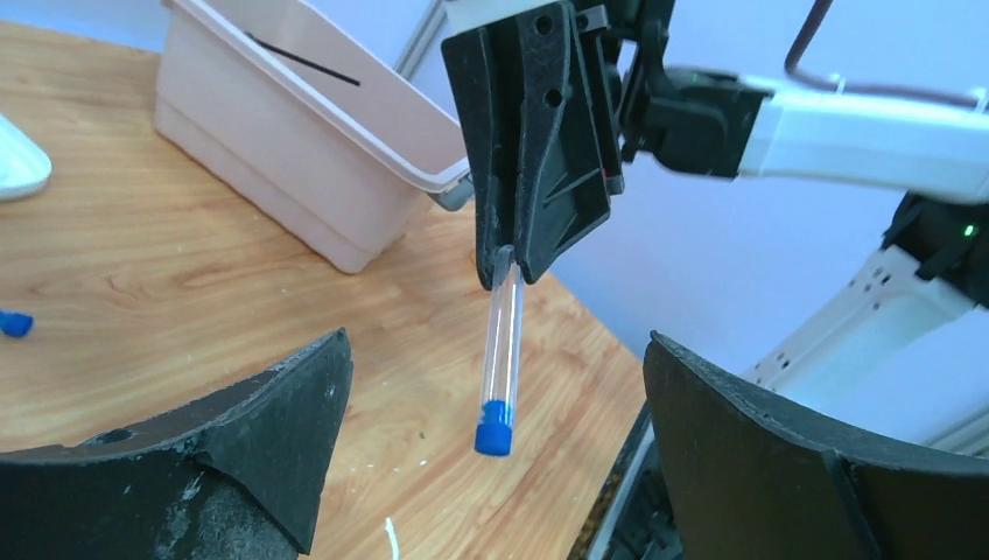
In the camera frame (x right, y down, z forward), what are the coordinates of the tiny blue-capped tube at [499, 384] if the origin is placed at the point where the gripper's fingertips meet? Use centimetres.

0.0, 1.7, 2.8

